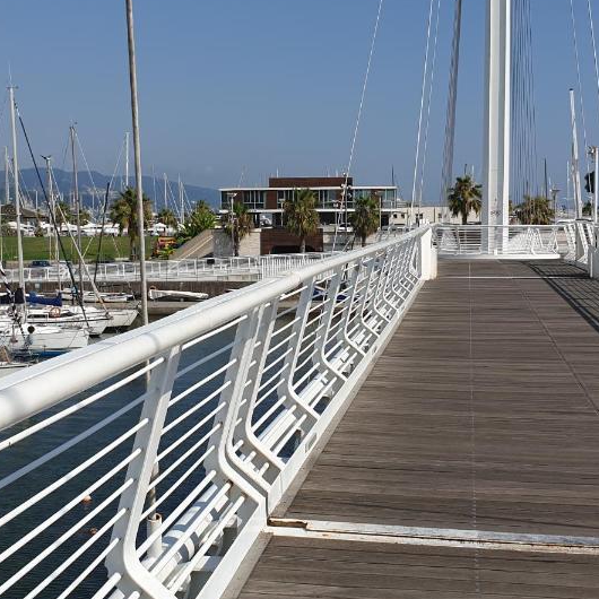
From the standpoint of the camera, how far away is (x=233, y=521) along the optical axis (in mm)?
4602

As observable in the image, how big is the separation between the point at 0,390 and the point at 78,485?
1002 inches

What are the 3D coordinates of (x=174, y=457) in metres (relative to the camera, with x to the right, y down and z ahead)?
(-3.05, 3.84, 25.65)

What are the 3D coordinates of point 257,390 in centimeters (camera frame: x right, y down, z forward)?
(-19, 40, 467)

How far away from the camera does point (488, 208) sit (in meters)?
25.5

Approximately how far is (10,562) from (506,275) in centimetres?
1172

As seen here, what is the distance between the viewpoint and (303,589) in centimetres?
390

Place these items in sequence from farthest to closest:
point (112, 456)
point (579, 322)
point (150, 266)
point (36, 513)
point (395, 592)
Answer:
1. point (150, 266)
2. point (112, 456)
3. point (36, 513)
4. point (579, 322)
5. point (395, 592)

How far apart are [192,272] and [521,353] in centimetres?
5892

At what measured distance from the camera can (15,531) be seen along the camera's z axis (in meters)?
22.4

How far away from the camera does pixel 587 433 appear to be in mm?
6772

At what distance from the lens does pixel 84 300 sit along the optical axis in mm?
61192

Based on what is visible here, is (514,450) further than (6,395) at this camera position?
Yes

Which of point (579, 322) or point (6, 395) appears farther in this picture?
point (579, 322)

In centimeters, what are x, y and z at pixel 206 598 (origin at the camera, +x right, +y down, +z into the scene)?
(-32, 103, 364)

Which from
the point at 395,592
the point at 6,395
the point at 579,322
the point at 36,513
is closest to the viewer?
the point at 6,395

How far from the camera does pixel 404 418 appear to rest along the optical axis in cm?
720

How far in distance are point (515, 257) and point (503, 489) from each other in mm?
22762

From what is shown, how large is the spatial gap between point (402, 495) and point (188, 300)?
195 ft

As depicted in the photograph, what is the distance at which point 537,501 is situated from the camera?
516 cm

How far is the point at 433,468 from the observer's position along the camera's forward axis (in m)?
5.78

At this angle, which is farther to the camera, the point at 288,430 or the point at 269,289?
the point at 288,430

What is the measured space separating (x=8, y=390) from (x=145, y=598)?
1382 mm
